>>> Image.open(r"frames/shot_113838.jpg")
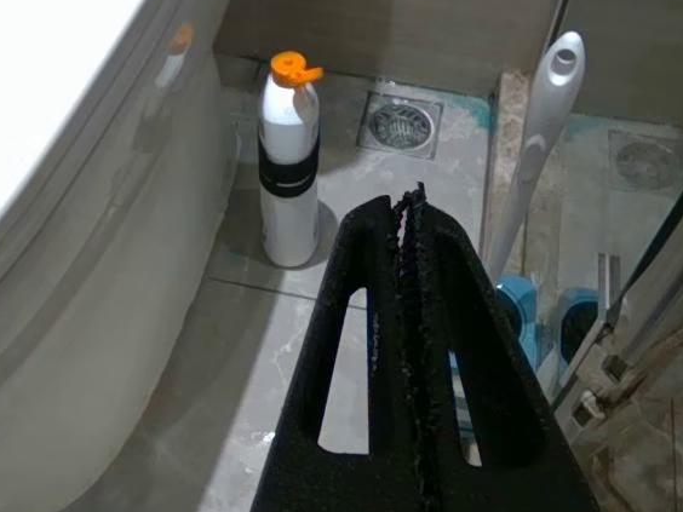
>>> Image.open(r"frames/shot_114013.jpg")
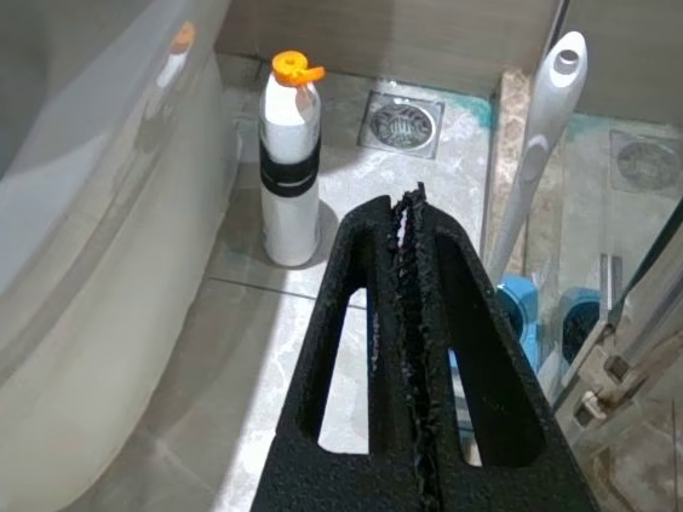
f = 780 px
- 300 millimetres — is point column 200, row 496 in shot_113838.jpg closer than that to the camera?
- no
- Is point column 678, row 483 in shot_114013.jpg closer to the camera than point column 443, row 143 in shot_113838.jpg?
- yes
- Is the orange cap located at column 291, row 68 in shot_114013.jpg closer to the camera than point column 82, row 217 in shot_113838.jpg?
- no
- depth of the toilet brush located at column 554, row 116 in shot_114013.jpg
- approx. 454 millimetres
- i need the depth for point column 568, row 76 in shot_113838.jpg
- approx. 432 millimetres
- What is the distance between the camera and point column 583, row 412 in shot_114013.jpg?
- approx. 493 millimetres
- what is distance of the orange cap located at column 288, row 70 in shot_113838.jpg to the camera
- approx. 634 millimetres
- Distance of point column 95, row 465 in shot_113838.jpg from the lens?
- approx. 706 millimetres
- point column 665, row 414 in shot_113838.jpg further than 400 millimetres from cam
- yes
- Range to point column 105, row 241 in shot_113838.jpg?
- approx. 472 millimetres
